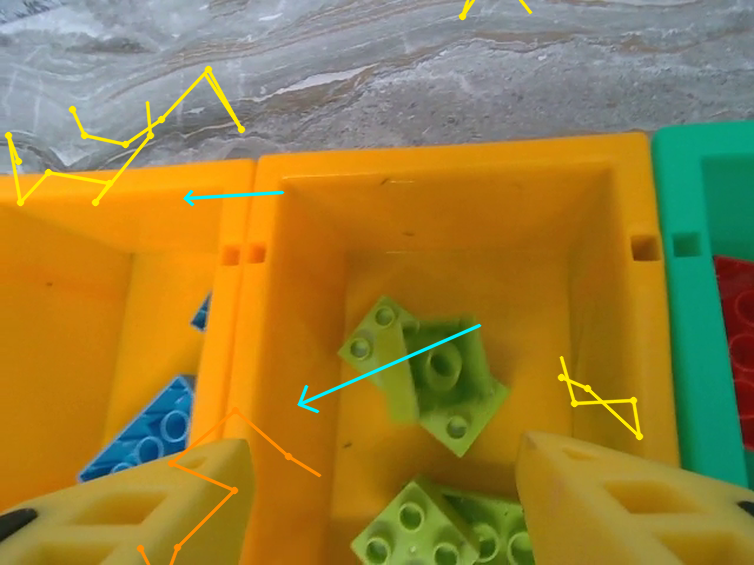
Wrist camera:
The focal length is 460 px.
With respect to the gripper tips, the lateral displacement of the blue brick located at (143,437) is 10.3 cm to the left.
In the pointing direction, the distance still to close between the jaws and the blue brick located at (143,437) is 8.2 cm.
